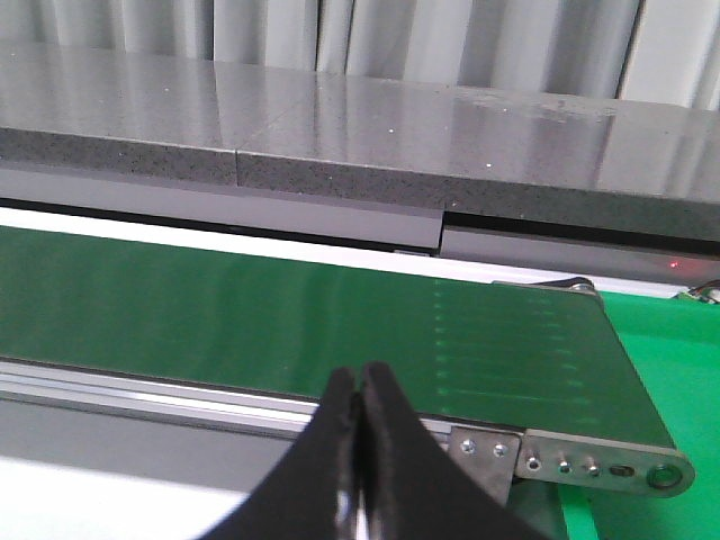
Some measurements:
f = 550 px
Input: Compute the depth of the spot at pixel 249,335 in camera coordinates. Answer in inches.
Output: 13.0 inches
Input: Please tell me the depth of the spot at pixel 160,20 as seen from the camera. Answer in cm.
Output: 115.0 centimetres
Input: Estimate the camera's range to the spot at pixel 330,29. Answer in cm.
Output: 109.3 centimetres
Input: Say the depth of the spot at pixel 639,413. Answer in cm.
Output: 29.2 centimetres
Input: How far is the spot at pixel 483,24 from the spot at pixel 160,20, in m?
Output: 0.654 metres
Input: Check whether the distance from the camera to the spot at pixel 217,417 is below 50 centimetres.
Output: yes
